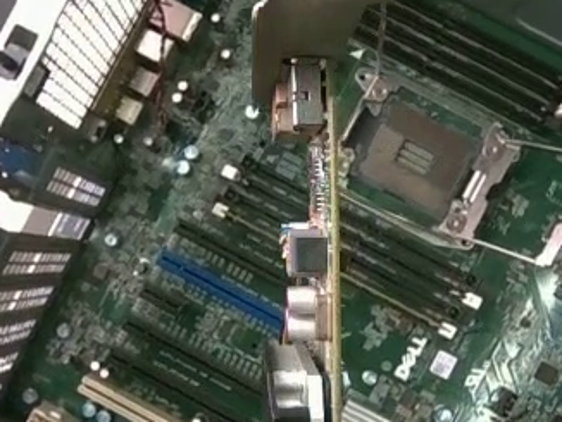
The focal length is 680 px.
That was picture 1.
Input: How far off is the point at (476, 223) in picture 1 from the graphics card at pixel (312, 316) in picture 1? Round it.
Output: Best guess: 9 inches.
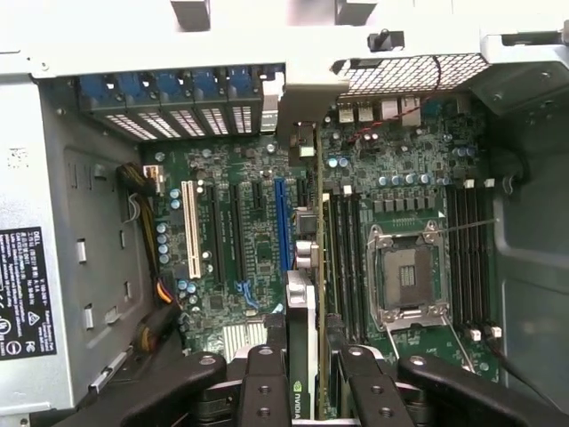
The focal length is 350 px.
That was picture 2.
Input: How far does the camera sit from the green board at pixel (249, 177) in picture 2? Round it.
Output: The green board at pixel (249, 177) in picture 2 sits about 13 inches away.
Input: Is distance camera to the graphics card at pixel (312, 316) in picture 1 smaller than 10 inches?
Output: yep
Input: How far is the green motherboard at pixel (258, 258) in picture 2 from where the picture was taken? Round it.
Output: Looks like 13 inches.
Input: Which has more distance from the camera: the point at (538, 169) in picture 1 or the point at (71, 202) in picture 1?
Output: The more distant is the point at (538, 169) in picture 1.
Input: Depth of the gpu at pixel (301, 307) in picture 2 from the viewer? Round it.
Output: The camera is 5 inches from the gpu at pixel (301, 307) in picture 2.
